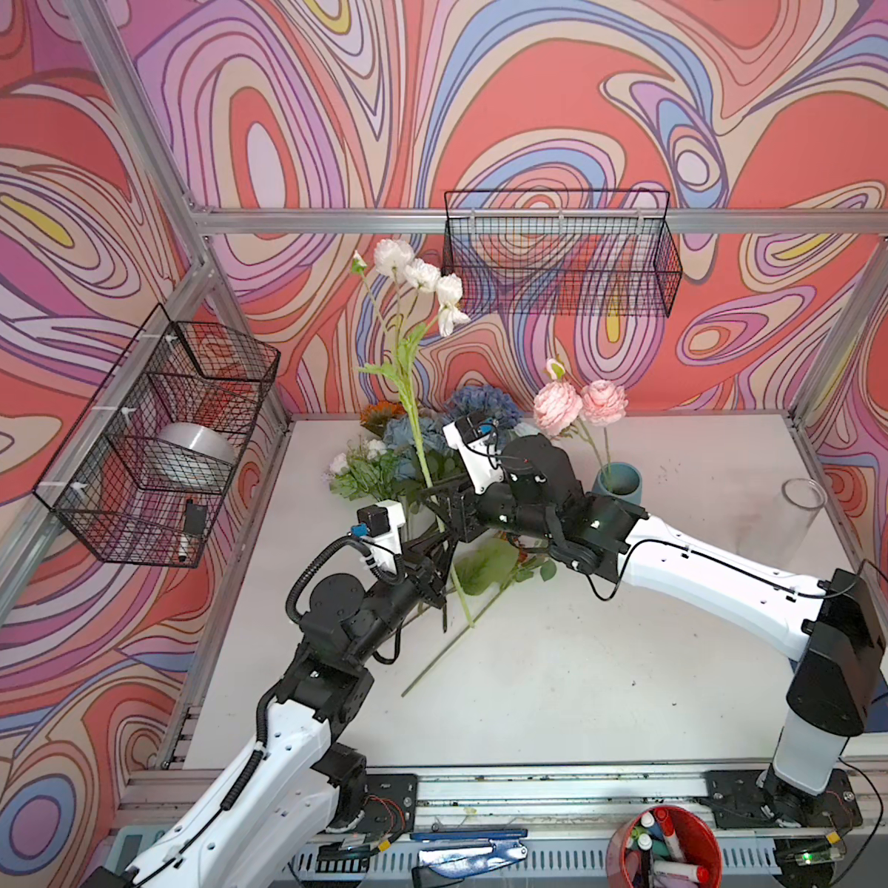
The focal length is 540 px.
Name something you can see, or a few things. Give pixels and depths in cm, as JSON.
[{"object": "pink rose stem", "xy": [561, 408], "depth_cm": 74.3}, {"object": "silver tape roll", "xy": [194, 455], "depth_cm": 71.2}, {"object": "blue tool on rail", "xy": [448, 853], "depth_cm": 69.0}, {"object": "red pen cup", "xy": [666, 846], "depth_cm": 65.0}]
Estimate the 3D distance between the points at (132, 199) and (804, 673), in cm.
104.8
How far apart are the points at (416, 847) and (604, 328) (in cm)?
94.9
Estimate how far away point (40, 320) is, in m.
0.644
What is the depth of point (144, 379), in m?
0.759
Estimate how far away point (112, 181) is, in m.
0.766
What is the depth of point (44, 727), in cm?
63.3
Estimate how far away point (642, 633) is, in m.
0.912
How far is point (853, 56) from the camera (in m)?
0.779
